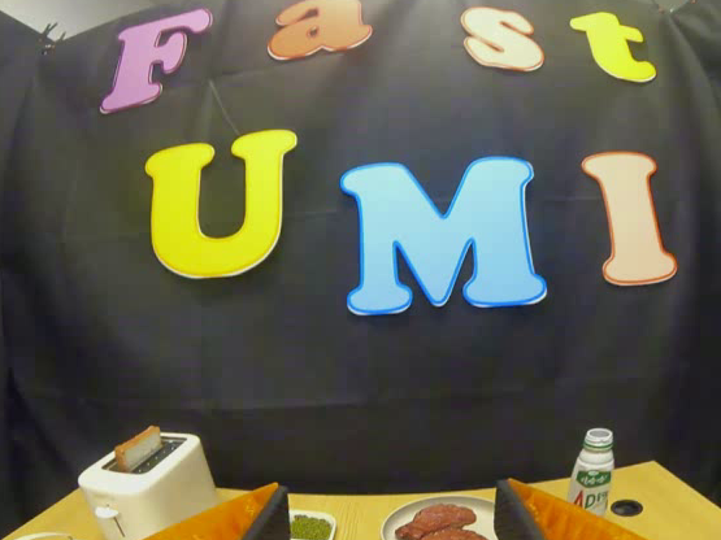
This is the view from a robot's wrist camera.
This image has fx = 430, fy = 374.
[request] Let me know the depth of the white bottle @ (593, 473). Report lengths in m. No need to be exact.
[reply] 0.40 m
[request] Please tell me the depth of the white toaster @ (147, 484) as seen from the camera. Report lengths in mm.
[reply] 398 mm
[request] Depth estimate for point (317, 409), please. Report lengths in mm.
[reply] 704 mm
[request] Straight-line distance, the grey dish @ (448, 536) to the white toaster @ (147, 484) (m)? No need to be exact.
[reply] 0.40 m
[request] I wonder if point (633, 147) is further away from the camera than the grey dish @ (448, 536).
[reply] yes
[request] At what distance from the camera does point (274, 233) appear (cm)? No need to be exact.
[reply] 75 cm
